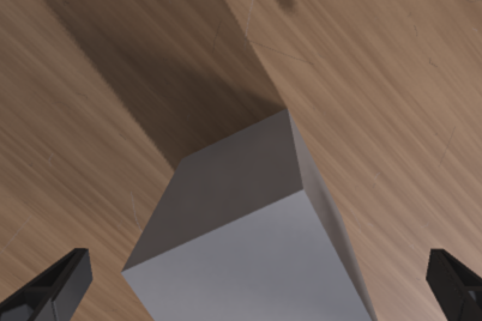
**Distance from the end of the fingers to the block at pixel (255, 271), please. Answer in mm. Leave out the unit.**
33

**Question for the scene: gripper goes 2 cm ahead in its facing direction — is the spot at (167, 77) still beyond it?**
Yes

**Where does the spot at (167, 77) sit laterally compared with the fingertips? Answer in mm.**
left by 33

